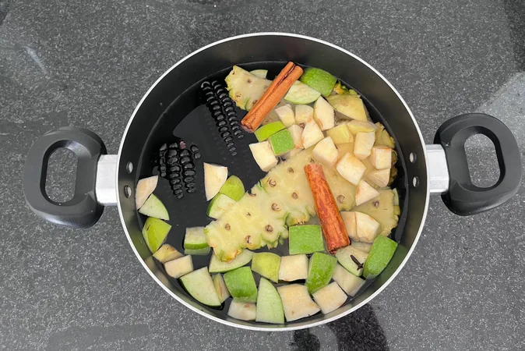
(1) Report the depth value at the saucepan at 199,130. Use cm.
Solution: Measured from the camera, the saucepan at 199,130 is 51.8 cm away.
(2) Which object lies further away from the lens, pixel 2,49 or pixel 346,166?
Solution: Between pixel 2,49 and pixel 346,166, the one lying at greater depth is pixel 2,49.
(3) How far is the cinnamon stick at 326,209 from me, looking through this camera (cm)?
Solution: The cinnamon stick at 326,209 sits 47.5 cm from the camera.
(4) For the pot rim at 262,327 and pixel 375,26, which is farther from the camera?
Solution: Comparing pixel 375,26 and the pot rim at 262,327, the more distant object is pixel 375,26.
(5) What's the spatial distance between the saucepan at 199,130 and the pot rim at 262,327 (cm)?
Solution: The estimated distance from the pot rim at 262,327 to the saucepan at 199,130 is 18.1 cm.
